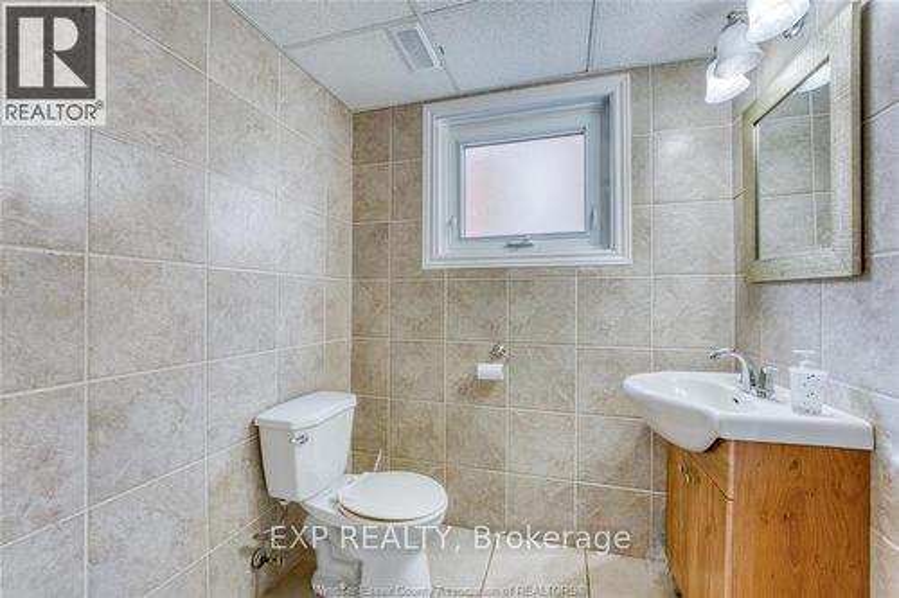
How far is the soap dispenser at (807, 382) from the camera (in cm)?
101.9
